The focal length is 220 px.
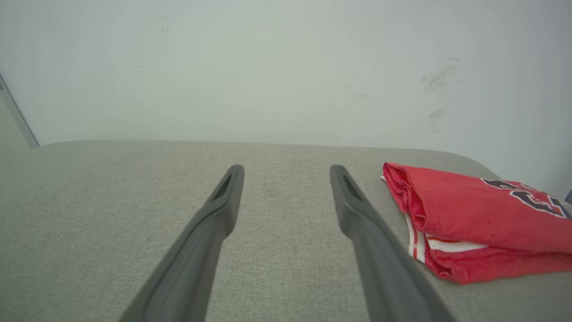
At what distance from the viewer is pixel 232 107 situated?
660mm

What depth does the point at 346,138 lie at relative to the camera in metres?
0.655

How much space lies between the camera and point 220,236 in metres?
0.076

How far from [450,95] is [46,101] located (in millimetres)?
1323

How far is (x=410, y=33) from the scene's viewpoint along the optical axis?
0.517 m

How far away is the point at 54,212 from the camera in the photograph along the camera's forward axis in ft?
0.958

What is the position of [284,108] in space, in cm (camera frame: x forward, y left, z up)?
(64.1, -0.3, 14.7)

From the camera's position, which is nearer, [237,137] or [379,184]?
[379,184]

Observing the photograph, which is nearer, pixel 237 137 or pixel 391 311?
pixel 391 311

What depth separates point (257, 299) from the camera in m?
0.191

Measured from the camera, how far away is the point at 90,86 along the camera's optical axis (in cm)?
70.0

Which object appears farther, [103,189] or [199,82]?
[199,82]

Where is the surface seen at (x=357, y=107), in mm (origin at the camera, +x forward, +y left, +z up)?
(612, -206, 143)

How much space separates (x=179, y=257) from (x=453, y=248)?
0.261m

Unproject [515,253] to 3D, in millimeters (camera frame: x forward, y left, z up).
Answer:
(210, -239, -98)

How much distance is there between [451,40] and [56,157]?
0.971 meters

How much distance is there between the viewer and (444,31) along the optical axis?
19.83 inches

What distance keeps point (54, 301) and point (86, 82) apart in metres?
0.768

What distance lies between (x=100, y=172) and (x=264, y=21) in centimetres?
49.7

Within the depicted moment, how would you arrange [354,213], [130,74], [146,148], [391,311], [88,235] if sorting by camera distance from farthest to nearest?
1. [130,74]
2. [146,148]
3. [88,235]
4. [354,213]
5. [391,311]

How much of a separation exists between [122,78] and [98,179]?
0.456 meters

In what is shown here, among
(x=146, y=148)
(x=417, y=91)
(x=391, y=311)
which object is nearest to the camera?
(x=391, y=311)

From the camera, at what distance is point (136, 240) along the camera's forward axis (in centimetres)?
24.8
